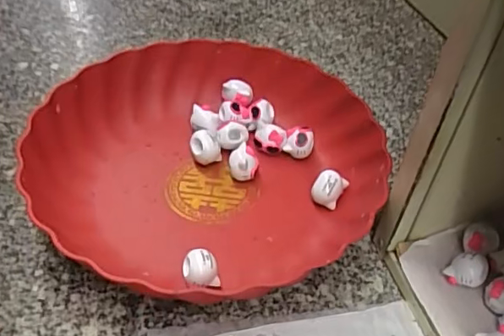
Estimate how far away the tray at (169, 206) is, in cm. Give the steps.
Endpoints: (16, 171), (391, 171)
Real size ≈ 27.4 cm
Apparent size = 391 - 16 = 375 px
Focal length ≈ 520 px
Distance from the camera = focal length × real size / apparent size = 520 × 27.4 / 375 = 38.0 cm
